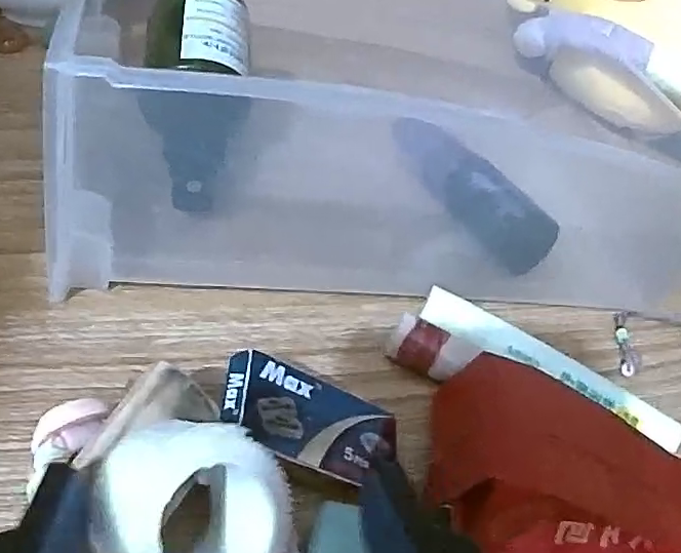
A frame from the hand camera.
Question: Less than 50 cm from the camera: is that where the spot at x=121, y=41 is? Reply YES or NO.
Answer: YES

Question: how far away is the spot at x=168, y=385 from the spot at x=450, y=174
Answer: 9.6 cm

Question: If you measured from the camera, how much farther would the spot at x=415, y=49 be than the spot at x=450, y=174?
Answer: 14.0 cm

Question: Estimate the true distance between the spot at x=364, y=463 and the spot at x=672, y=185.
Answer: 14.3 cm

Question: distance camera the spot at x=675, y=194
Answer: 20.2 cm

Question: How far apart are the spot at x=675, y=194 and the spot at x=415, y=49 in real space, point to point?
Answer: 16.4 cm

